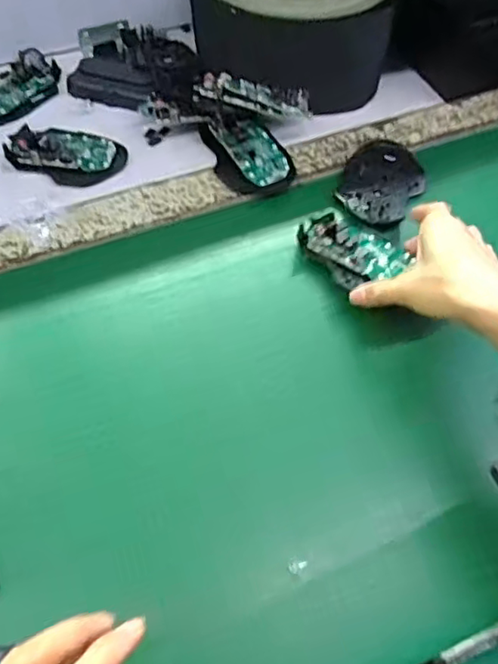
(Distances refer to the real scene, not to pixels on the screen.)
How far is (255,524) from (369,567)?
0.298 ft

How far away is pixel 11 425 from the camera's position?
430mm

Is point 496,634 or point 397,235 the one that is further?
point 397,235

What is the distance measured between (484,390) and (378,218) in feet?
0.591

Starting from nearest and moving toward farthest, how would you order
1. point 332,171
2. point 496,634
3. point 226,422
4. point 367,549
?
point 496,634
point 367,549
point 226,422
point 332,171

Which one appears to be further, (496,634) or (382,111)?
(382,111)

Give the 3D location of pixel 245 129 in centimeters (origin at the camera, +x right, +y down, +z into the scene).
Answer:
(-0.4, -19.7, 57.9)

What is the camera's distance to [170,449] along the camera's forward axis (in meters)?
0.470

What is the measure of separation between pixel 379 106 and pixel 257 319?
0.967 ft

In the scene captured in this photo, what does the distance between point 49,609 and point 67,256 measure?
0.281 metres

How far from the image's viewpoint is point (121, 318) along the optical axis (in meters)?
0.488

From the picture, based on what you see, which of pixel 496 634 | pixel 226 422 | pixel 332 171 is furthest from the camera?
pixel 332 171

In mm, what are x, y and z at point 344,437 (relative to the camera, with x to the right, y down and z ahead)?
(76, 84, 469)

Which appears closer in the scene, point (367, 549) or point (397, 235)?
point (367, 549)

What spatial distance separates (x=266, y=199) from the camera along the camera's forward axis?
55.2 centimetres

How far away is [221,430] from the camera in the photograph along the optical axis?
48.1 centimetres

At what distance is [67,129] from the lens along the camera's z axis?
589mm

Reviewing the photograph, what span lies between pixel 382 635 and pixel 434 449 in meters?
0.143

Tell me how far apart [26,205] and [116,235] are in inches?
3.65

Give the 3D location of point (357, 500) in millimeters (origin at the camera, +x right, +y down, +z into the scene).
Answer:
(84, 131, 454)

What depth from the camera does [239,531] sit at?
45.6 centimetres

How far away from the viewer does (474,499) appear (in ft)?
1.437

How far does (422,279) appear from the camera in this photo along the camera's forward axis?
0.405m
